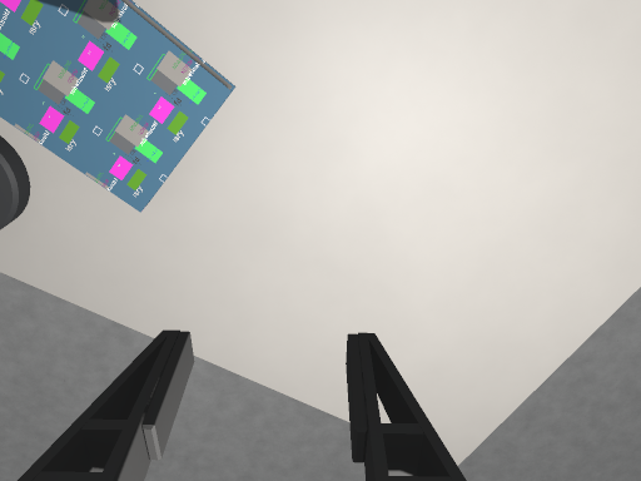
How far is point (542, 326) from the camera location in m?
0.454

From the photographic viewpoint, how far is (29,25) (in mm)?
307

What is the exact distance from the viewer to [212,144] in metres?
0.368

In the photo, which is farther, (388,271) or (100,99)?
(388,271)

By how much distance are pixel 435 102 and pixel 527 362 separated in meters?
0.280

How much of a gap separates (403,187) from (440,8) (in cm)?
13.3

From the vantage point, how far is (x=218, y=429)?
5.732 feet

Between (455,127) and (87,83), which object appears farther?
(455,127)

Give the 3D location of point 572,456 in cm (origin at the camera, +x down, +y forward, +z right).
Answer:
(85.5, 187.5, 99.9)

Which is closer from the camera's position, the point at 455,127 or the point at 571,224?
the point at 455,127

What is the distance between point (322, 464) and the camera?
6.054 feet

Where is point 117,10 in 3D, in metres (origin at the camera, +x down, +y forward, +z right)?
(-0.148, 0.305, -0.131)

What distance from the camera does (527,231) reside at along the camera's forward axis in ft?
1.343

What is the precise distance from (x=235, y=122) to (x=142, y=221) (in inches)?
4.58

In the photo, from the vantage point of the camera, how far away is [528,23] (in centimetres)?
33.8

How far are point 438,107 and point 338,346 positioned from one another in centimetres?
23.6

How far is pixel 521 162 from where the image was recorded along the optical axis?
15.05 inches

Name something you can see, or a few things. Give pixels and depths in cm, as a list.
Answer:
- book (105, 89): 32.5 cm
